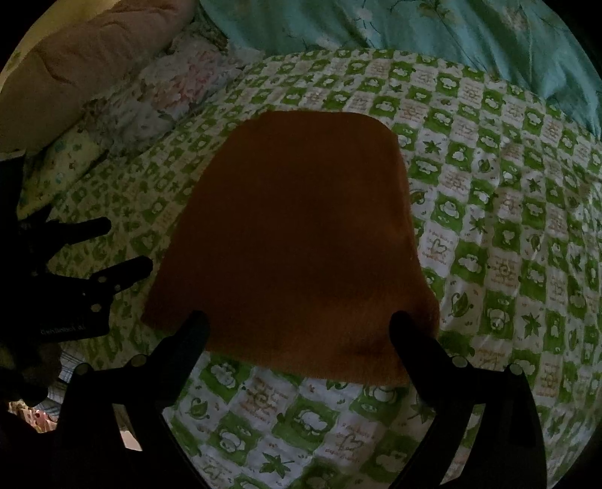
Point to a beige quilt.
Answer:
[82,60]

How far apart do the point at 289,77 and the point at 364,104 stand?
176 mm

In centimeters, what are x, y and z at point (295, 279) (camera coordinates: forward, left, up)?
(16.0, 0.3, -2.2)

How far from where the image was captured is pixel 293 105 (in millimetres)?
322

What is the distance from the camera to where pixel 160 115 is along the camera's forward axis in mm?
381

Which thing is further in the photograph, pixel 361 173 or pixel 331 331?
pixel 361 173

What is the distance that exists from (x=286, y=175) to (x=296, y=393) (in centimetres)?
18.8

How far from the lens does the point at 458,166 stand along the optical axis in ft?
0.725

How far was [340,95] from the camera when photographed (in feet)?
0.975

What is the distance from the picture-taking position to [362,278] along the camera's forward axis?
15.2cm

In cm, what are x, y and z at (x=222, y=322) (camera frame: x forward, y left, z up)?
(15.5, 5.5, -5.4)

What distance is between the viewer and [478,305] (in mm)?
152

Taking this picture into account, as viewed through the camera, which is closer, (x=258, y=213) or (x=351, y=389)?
(x=351, y=389)

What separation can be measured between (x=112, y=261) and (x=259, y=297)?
0.267 metres

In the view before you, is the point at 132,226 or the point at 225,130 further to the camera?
the point at 225,130

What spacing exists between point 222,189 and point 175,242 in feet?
0.227

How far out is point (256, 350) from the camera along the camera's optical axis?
5.65 inches

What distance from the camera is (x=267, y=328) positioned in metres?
0.148
